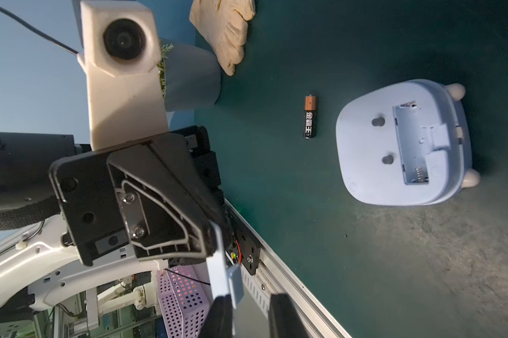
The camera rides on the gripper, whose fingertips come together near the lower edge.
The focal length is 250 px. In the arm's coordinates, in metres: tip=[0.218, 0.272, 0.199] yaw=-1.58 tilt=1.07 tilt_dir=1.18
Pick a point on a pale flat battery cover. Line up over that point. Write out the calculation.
Pale flat battery cover: pixel (221, 268)
Where the gripper would land: (473, 223)
Offset right in the image: about -0.025 m
Offset up in the image: about 0.006 m (measured in the arm's xy plane; from this camera angle, the point appears below the landing spot)
Image right, in the arm's axes = (cos(yaw), sin(yaw)) = (cos(-1.58), sin(-1.58)) = (-0.009, -1.000)
Image up, in the arm's axes = (-sin(yaw), cos(yaw)) = (1.000, -0.009)
Move = offset right * image right + offset up * image up = -0.025 * (-0.009, -1.000) + 0.006 * (1.000, -0.009) = (0.006, 0.025) m
Goal = tip + move = (0.218, 0.272) + (0.006, 0.025) = (0.224, 0.297) m
Distance to move = sqrt(0.006^2 + 0.025^2) = 0.026 m
Lined up to begin with (within 0.02 m)? 0.026 >= 0.02, so no
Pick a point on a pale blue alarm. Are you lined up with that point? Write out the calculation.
Pale blue alarm: pixel (378, 143)
Where the gripper would land: (473, 223)
Offset right in the image: about -0.053 m
Offset up in the image: about 0.055 m
Image right, in the arm's axes = (cos(yaw), sin(yaw)) = (cos(-1.58), sin(-1.58)) = (-0.009, -1.000)
Image up, in the arm's axes = (-sin(yaw), cos(yaw)) = (1.000, -0.009)
Move = offset right * image right + offset up * image up = -0.053 * (-0.009, -1.000) + 0.055 * (1.000, -0.009) = (0.055, 0.053) m
Goal = tip + move = (0.218, 0.272) + (0.055, 0.053) = (0.273, 0.325) m
Distance to move = sqrt(0.055^2 + 0.053^2) = 0.076 m
Lined up (within 0.02 m)? 0.076 >= 0.02, so no
